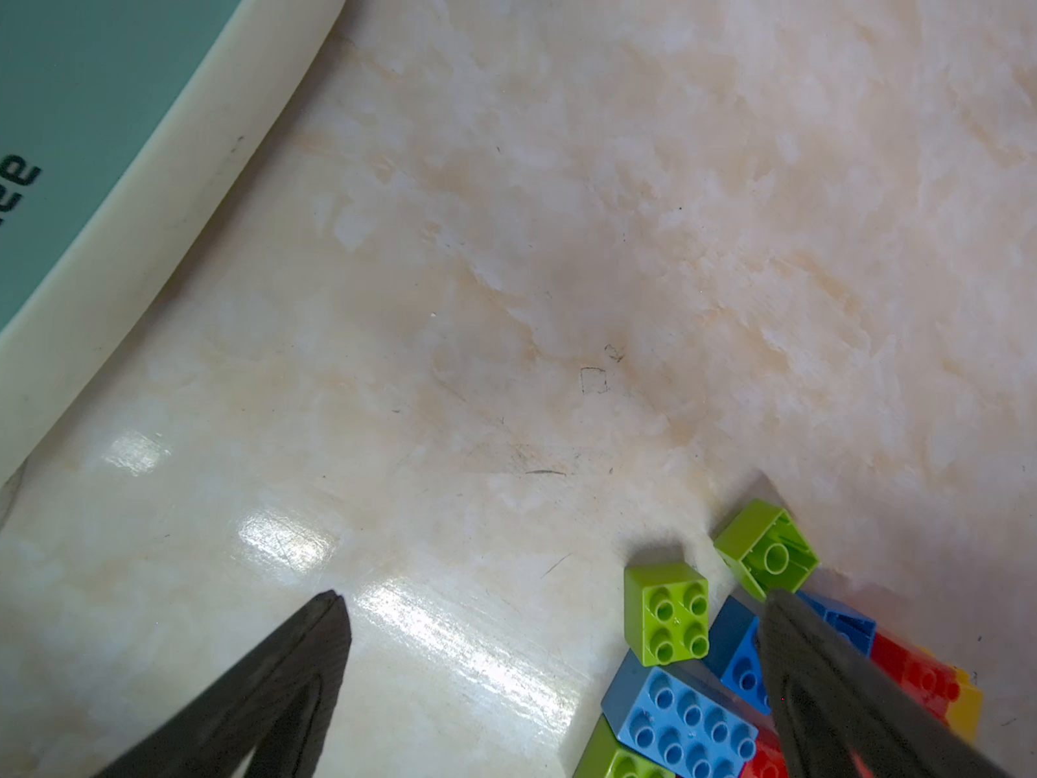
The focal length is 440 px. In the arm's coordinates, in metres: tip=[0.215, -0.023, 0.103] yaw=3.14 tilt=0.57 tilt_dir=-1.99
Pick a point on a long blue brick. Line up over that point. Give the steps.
Long blue brick: at (669, 714)
Spot straight below the gripper: (491, 509)
Gap right in the image ≈ 0.073 m
Gap up in the image ≈ -0.082 m
Image right, in the arm's axes = (cos(yaw), sin(yaw)) = (cos(3.14), sin(3.14)) = (-1.000, 0.002)
Image up, in the arm's axes = (-sin(yaw), cos(yaw)) = (-0.002, -1.000)
Move = gap right × image right + gap up × image up = 0.073 × (-1.000, 0.002) + (-0.082) × (-0.002, -1.000) = (-0.073, 0.082) m
New position = tip + move = (0.215, -0.023) + (-0.073, 0.082) = (0.142, 0.059) m
Length of the move = √((-0.073)² + 0.082²) = 0.110 m
Lined up before the move (within 0.02 m)? 0.110 ≥ 0.02, so no
